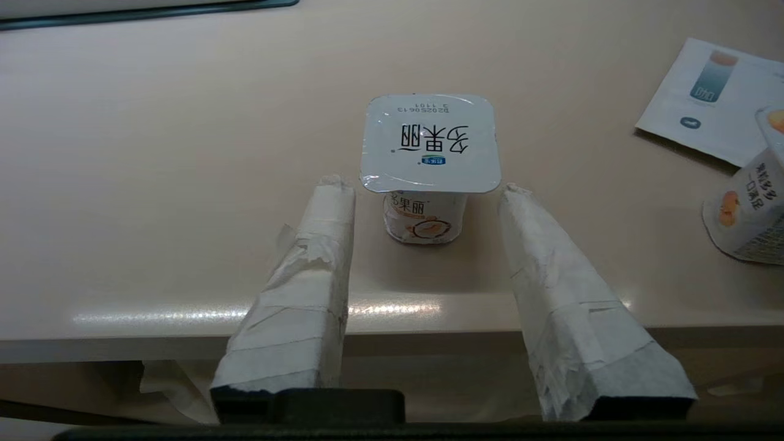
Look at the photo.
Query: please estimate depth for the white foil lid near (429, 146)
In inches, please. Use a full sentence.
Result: The range from the camera to the white foil lid near (429, 146) is 7.4 in.
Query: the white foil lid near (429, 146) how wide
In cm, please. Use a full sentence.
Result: Measured across, the white foil lid near (429, 146) comes to 6.3 cm.
